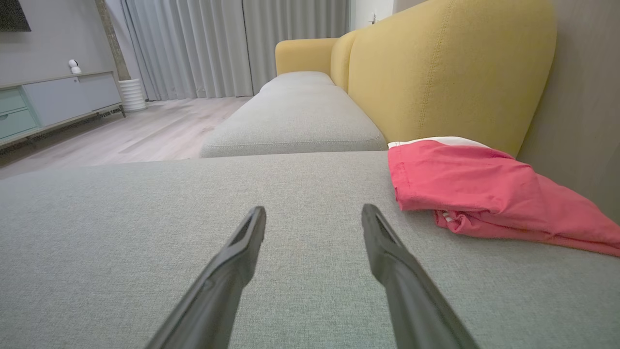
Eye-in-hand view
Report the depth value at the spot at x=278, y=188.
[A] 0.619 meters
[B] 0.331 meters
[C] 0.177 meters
B
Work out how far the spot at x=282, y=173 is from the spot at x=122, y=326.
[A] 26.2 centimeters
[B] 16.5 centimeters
A
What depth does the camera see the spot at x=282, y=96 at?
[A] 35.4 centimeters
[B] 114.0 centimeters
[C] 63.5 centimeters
B
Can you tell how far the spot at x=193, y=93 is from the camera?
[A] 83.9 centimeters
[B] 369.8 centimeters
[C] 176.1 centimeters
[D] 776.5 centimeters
B
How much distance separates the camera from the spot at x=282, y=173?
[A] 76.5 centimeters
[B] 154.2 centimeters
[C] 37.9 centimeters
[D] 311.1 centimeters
C
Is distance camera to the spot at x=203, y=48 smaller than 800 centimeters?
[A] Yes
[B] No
A
